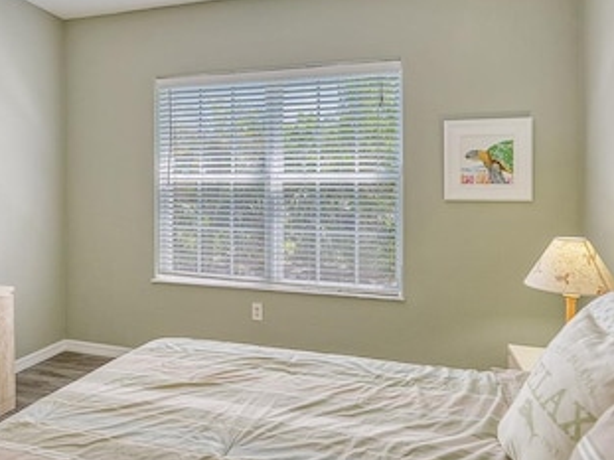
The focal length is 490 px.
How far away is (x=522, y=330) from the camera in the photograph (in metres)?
3.19

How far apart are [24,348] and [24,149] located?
147cm

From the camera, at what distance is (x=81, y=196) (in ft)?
12.6

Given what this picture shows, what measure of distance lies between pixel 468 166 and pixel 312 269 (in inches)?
47.6

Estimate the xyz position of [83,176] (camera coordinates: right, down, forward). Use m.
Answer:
(-1.82, -0.44, 3.82)

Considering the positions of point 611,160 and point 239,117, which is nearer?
point 611,160

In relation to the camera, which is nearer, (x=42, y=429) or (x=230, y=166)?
(x=42, y=429)

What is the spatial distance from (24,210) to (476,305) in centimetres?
320

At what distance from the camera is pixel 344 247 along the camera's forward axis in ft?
11.2

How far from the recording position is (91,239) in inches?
151

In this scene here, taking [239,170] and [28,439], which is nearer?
[28,439]

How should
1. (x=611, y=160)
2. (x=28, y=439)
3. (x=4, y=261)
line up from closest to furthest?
1. (x=28, y=439)
2. (x=611, y=160)
3. (x=4, y=261)

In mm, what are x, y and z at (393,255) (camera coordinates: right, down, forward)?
(544, 159, 3340)

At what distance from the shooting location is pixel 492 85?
3108mm

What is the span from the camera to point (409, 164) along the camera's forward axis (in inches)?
128

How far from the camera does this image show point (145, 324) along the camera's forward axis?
3749mm

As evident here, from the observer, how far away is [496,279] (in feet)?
10.5

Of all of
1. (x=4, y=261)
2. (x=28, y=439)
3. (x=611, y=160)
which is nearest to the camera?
(x=28, y=439)

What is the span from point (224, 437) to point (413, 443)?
1.73 ft

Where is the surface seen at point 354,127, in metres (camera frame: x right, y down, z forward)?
(0.29, -0.70, 3.34)

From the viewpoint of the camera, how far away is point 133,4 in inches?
137

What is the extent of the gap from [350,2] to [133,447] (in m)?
2.95

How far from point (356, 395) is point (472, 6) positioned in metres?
2.51
